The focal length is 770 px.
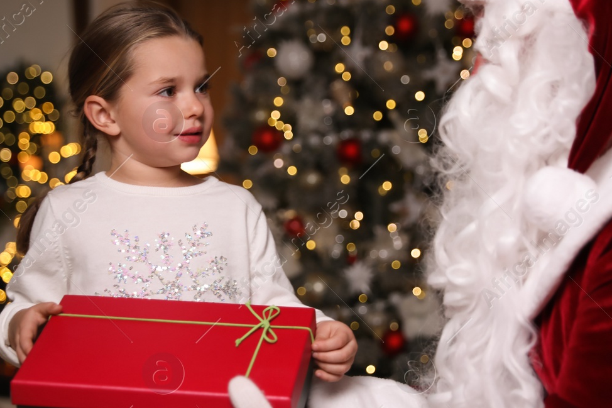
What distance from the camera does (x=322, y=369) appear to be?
50.8 inches

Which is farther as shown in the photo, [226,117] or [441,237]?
[226,117]

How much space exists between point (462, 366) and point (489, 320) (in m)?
0.09

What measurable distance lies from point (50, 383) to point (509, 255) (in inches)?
28.2

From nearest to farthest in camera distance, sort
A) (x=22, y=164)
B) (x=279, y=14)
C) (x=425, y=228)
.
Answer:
1. (x=425, y=228)
2. (x=279, y=14)
3. (x=22, y=164)

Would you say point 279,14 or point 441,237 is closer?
point 441,237

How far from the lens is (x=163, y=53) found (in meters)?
1.41

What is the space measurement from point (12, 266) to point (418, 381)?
1007 millimetres

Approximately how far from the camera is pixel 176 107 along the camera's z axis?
139 centimetres

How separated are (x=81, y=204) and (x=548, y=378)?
86 centimetres

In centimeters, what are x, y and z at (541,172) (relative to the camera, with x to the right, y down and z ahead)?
(34, -4, 112)

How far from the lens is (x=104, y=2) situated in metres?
5.60

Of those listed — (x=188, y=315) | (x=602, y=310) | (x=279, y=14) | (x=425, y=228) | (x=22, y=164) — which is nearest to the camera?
(x=602, y=310)

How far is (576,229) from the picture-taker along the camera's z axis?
1056 mm

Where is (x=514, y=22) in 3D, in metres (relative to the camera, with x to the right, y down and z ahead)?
(0.33, -0.28, 1.23)

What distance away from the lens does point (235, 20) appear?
6577mm

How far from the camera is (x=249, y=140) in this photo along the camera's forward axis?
3.70m

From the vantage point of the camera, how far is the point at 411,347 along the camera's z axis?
340 cm

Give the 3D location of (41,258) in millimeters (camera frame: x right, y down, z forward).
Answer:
(-486, 100, 1392)

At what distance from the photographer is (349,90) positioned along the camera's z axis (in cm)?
352

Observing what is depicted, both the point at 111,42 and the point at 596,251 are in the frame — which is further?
the point at 111,42

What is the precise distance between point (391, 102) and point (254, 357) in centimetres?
232

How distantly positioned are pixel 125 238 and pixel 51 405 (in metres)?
0.37
